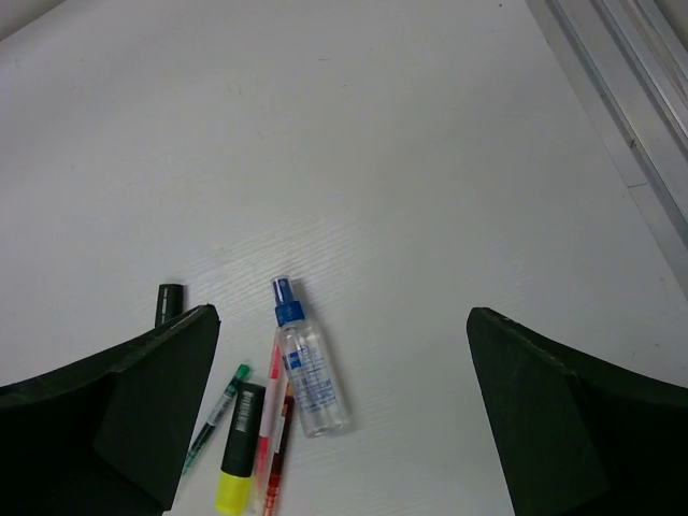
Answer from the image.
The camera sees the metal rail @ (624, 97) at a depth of 32.4 centimeters.
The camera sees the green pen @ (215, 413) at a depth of 36.6 centimeters.
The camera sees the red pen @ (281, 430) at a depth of 34.9 centimeters.
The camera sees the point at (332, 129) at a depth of 38.2 centimeters.
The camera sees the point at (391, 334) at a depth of 34.1 centimeters.
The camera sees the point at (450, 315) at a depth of 33.1 centimeters.
